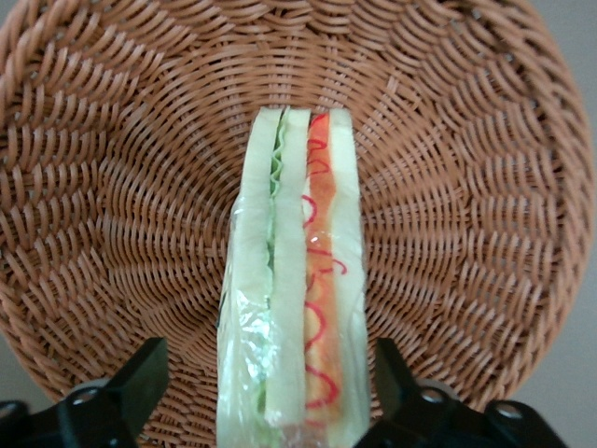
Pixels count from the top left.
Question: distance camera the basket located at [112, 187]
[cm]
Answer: 20.6 centimeters

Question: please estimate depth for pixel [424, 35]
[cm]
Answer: 16.3 centimeters

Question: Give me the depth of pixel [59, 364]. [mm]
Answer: 194 millimeters

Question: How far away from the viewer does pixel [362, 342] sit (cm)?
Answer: 12.7 centimeters

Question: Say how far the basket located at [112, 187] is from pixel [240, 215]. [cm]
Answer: 10.5 centimeters

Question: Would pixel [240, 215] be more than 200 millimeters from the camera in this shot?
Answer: No

